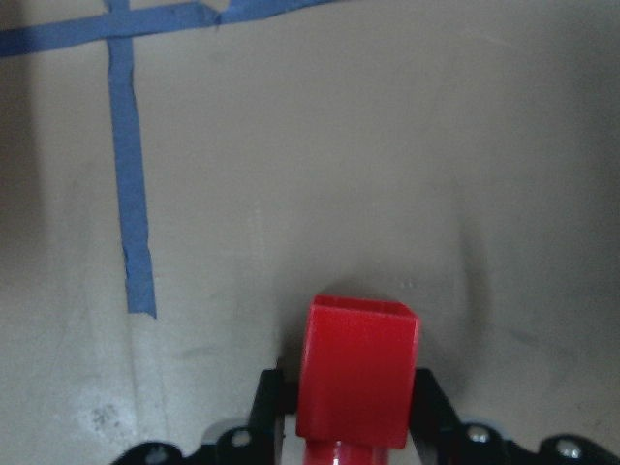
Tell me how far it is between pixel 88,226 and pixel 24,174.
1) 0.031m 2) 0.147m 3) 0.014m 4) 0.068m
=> 1)
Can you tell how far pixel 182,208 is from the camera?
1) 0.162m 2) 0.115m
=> 1)
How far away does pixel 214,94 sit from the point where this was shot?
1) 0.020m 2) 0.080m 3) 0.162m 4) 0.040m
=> 3)
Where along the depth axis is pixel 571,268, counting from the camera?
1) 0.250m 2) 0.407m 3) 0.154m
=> 3)
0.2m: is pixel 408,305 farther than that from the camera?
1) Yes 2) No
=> 2)
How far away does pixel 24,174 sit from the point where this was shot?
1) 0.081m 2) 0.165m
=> 2)
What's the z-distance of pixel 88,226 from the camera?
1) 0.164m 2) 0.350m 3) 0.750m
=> 1)
